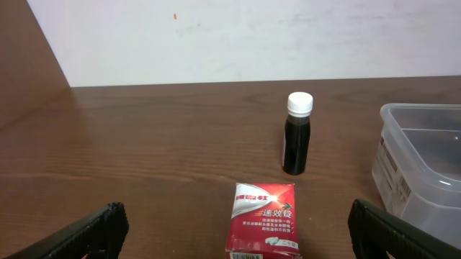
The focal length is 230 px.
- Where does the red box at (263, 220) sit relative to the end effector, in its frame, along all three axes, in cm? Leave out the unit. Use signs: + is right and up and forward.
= [+2.9, -9.1, +8.0]
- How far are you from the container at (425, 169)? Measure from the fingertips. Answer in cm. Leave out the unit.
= 20.2
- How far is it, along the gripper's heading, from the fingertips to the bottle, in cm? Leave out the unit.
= 19.2
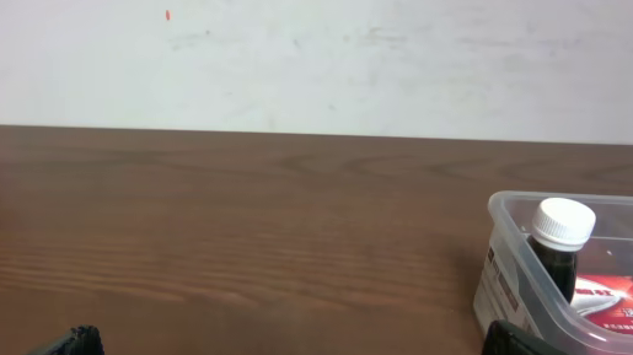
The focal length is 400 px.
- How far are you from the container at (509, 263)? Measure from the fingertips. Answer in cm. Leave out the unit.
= 21.8
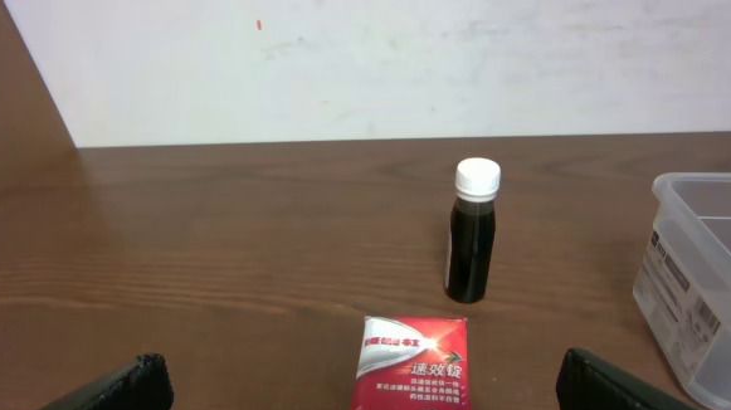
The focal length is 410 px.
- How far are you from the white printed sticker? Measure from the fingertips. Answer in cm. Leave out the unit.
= 25.5
